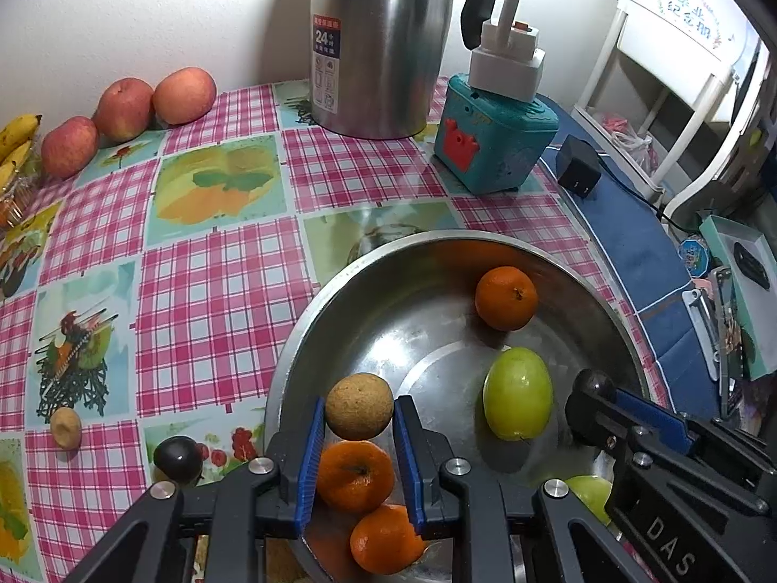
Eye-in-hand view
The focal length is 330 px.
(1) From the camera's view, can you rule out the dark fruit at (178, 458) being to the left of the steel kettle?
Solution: No.
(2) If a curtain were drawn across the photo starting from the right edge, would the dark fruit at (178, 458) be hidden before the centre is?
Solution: No.
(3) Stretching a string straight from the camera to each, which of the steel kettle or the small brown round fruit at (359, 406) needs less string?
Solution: The small brown round fruit.
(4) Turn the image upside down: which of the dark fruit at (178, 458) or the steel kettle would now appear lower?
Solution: The steel kettle.
